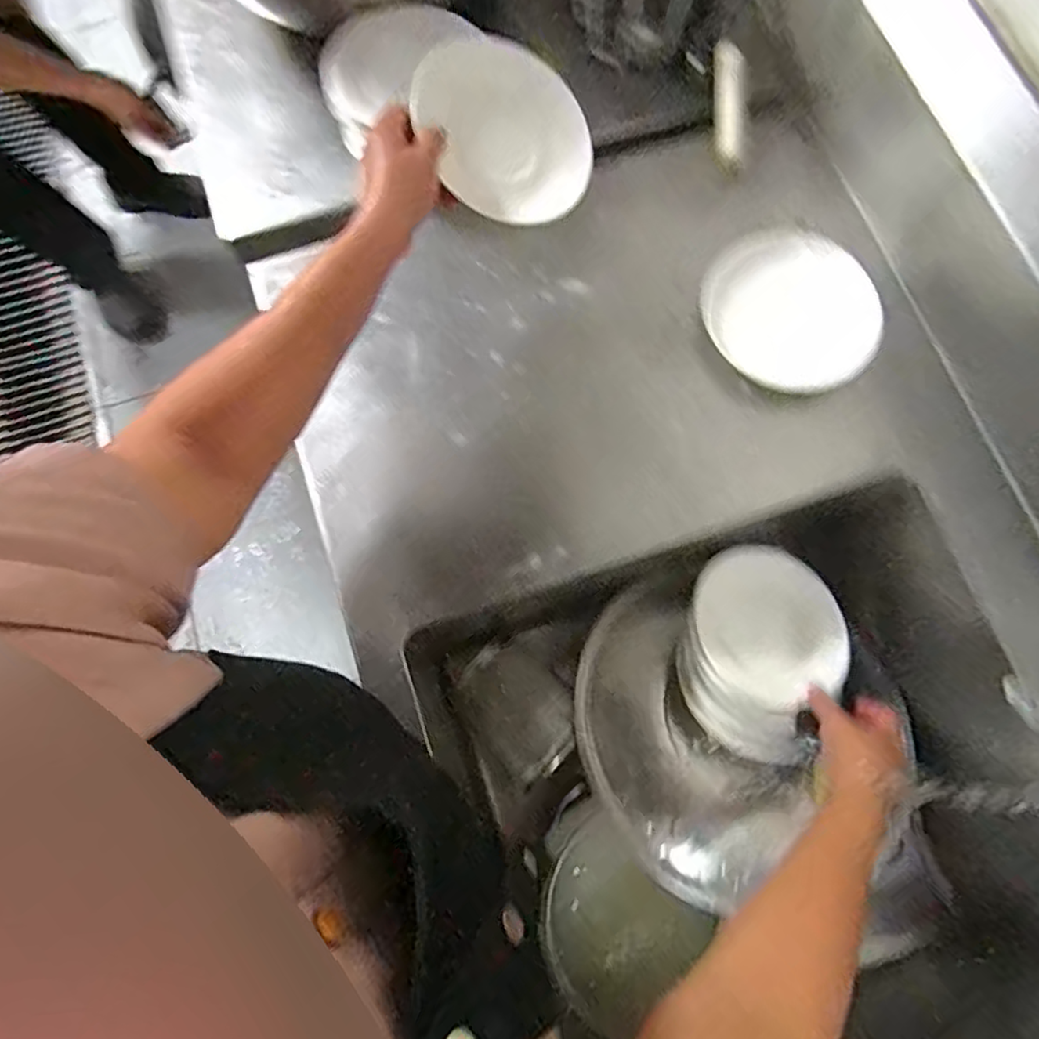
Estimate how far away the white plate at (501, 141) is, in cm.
49.2
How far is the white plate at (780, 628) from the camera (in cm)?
60.3
